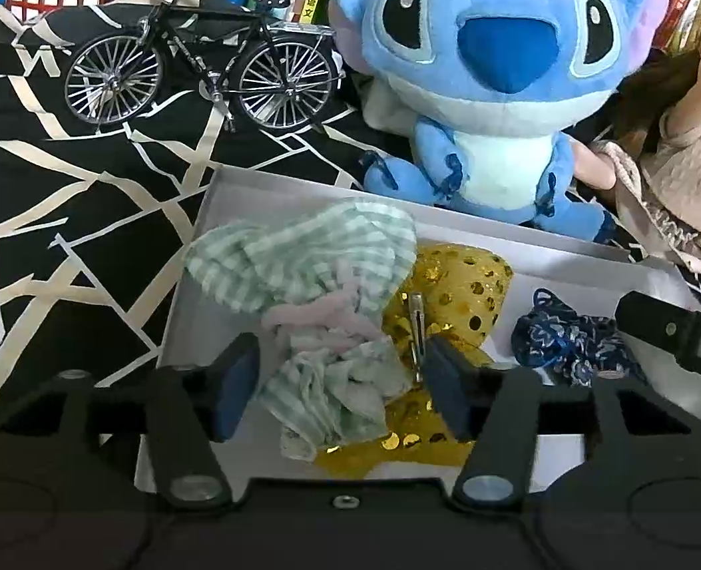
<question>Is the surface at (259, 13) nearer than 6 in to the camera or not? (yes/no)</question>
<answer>No</answer>
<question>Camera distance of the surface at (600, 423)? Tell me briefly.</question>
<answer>2.9 in or so.</answer>
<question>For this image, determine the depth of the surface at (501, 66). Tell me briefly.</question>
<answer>Roughly 8.2 in from the viewpoint.</answer>
